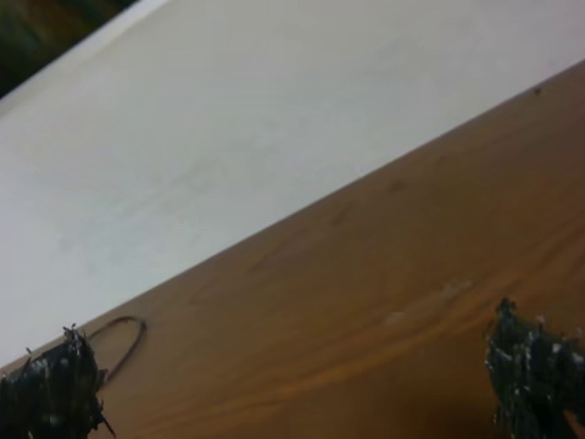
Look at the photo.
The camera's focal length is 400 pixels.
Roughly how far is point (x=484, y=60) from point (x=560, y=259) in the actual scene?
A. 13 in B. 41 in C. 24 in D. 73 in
A
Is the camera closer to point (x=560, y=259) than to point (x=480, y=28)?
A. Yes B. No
A
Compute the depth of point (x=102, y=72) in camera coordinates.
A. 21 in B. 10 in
A
